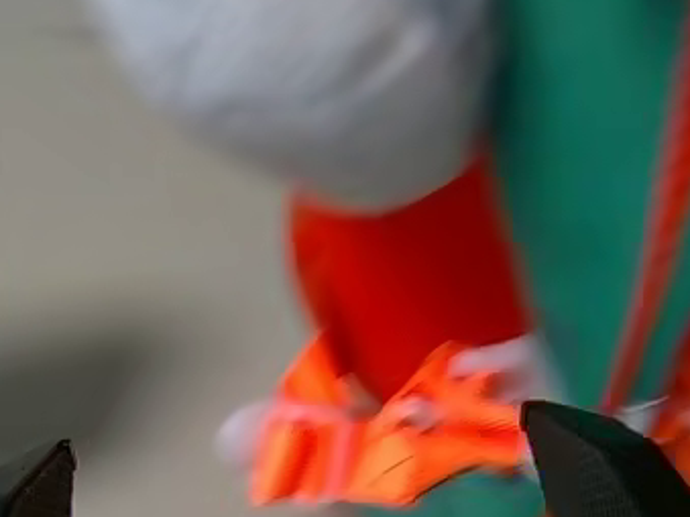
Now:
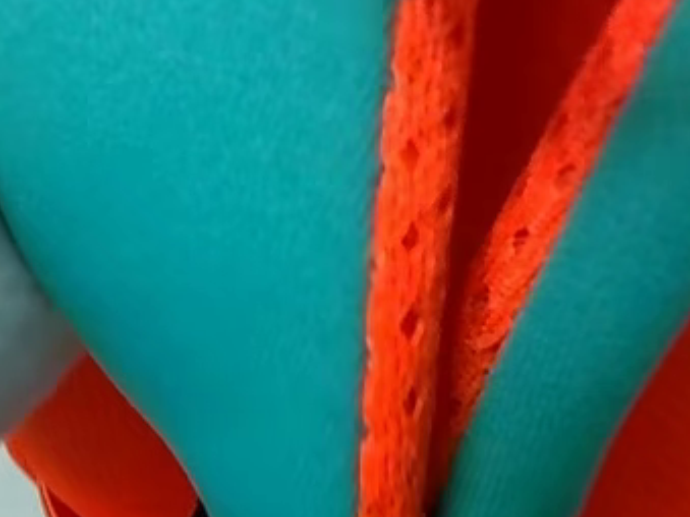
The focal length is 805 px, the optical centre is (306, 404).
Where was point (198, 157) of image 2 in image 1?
out of view
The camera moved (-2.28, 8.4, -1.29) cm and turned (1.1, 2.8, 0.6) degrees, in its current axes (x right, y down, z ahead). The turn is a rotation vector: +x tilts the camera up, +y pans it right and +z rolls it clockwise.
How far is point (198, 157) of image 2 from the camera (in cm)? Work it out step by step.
Same point in image 1: out of view, so can't triangulate
Estimated depth ≈ 6.2 cm
